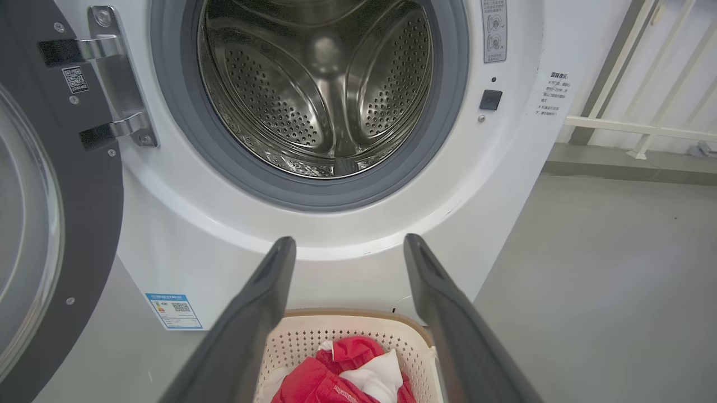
How far back from the lens is the grey gasket at pixel (x=180, y=112)?

30.0cm.

From the camera's point of view, which is nearer: pixel (x=322, y=351) or pixel (x=67, y=75)?

Pixel (x=67, y=75).

How far is pixel (x=292, y=211) from where the picture was taken?

40.1cm.

Please report the distance between the lens and pixel (x=224, y=237).

38.5cm.

Which is farther out, pixel (x=135, y=207) or pixel (x=513, y=304)?

Pixel (x=513, y=304).

Pixel (x=322, y=351) and pixel (x=67, y=75): distance?

44.6cm.

Range to pixel (x=653, y=314)?

71.2cm.

